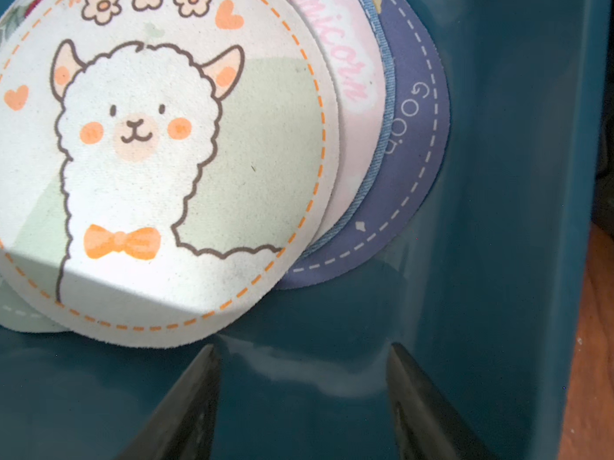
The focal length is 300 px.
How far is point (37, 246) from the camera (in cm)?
13.4
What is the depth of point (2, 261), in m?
0.136
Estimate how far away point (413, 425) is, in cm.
7.6
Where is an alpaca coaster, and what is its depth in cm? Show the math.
Position in the image: (154, 162)
Edge pixels: (18, 29), (288, 267)
Span in the image = √((288 − 18)² + (267 − 29)²) = 360 px
True span ≈ 17.5 cm
Distance from the camera = focal length × true span ÷ span in the image = 300 × 17.5 ÷ 360 = 14.6 cm
